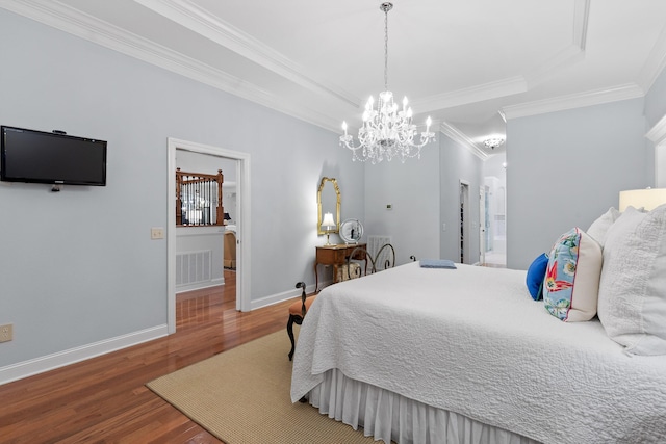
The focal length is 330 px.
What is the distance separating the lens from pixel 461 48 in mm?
3344

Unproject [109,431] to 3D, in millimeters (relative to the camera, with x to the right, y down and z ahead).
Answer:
(-1253, 1175, 1837)

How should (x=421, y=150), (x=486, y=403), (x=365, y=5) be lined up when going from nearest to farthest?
(x=486, y=403)
(x=365, y=5)
(x=421, y=150)

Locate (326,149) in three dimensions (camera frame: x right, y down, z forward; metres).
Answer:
(-0.11, -1.18, 5.29)

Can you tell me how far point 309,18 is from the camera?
112 inches

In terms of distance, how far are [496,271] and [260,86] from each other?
3.28 m

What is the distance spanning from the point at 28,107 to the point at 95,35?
82 centimetres

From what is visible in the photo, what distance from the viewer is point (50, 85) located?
2.54 meters

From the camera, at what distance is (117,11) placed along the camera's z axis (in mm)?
2557

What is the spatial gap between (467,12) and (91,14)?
3.07 m

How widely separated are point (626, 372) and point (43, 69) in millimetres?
3884

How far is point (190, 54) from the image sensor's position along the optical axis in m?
3.21

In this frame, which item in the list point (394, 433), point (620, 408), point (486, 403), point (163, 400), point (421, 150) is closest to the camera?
point (620, 408)

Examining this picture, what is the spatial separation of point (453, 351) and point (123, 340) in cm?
288

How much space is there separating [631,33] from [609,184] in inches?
73.1

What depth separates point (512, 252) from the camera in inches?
186

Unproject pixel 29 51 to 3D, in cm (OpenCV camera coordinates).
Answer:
(-226, -127, 244)

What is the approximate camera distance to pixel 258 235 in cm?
418

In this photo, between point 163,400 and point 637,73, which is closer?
point 163,400

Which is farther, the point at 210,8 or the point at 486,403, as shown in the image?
the point at 210,8

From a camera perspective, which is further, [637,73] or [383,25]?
[637,73]

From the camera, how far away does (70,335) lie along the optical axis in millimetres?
2648

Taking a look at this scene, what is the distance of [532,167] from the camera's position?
4.57m
